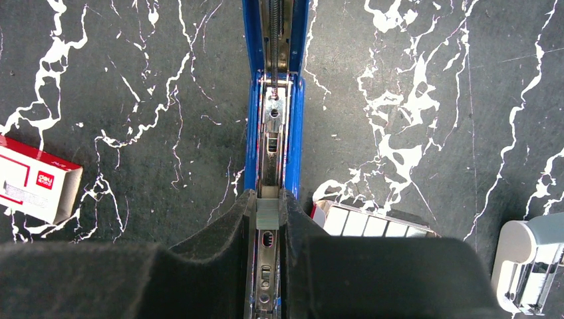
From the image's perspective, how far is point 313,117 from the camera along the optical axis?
17.6cm

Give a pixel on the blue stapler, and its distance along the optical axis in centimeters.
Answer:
[273,113], 14.8 centimeters

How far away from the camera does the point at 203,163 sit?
18.4 centimetres

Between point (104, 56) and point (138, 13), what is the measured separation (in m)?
0.033

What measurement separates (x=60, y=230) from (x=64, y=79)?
0.334 feet

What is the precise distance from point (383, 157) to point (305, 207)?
0.058 meters

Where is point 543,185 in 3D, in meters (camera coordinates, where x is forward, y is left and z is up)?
(0.180, -0.165, -0.014)

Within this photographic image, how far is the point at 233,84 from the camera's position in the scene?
0.569 ft

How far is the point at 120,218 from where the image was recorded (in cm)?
19.3

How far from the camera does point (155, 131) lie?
18.1cm

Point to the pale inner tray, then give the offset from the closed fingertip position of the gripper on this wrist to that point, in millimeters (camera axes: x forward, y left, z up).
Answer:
(373,223), offset (33, -65, -21)

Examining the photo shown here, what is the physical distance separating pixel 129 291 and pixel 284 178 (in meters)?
0.126

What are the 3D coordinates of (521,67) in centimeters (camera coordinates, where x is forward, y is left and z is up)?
(16.7, -14.0, 5.6)

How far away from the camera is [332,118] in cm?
17.6

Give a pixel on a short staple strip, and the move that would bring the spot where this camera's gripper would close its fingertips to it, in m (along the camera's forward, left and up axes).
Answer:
[267, 214], offset (0.005, 0.000, -0.010)

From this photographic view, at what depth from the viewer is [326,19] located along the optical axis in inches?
6.48

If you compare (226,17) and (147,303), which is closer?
(147,303)

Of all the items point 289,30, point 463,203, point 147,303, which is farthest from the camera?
point 463,203

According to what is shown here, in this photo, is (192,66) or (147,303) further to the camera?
(192,66)

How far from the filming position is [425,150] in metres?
0.178
